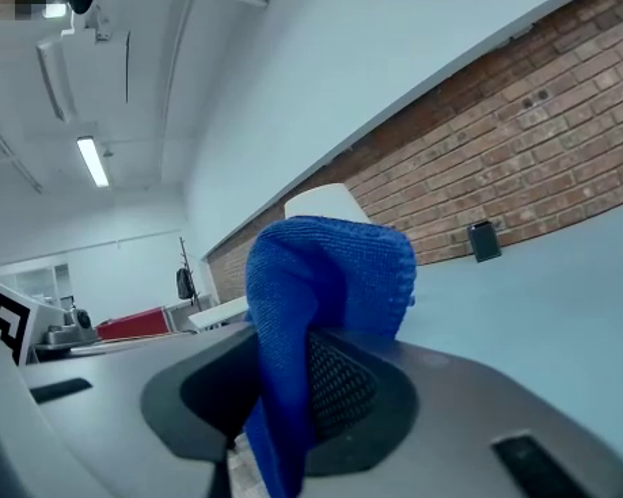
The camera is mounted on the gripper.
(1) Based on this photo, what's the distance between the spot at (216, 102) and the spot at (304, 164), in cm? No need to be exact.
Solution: 163 cm
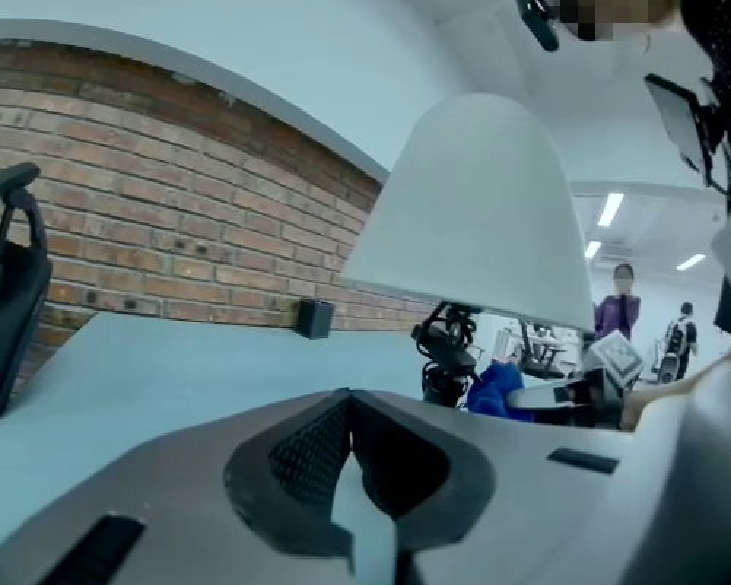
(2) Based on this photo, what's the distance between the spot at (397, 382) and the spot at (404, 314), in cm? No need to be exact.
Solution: 79 cm
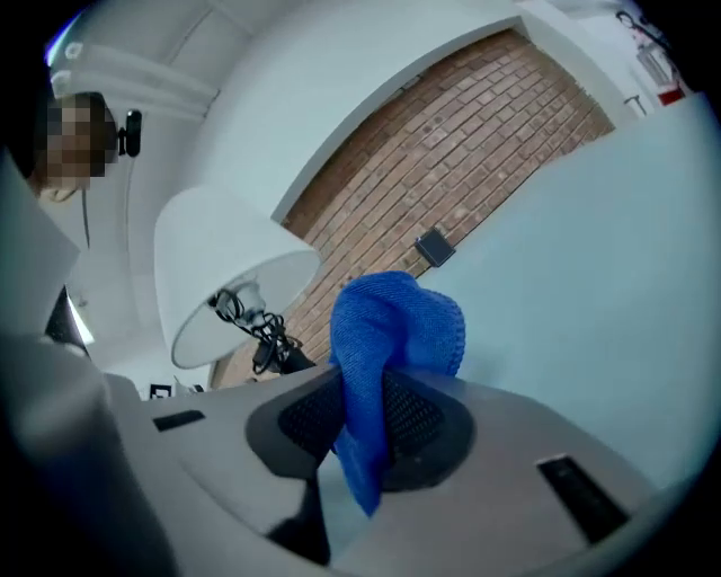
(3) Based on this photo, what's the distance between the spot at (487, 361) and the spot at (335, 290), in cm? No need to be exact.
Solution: 79 cm
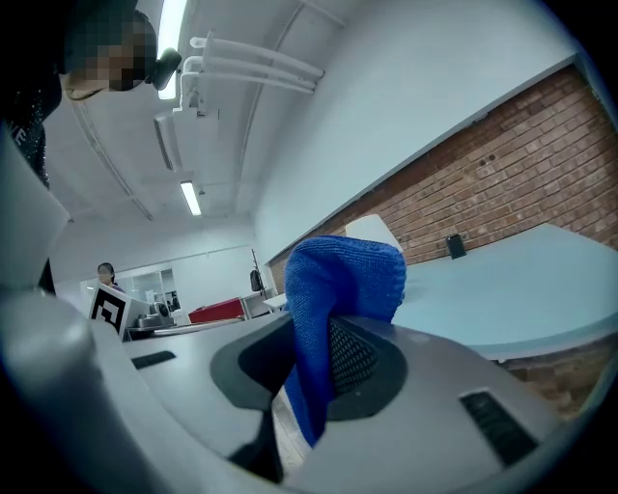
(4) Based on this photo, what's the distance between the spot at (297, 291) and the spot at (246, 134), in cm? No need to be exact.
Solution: 269 cm
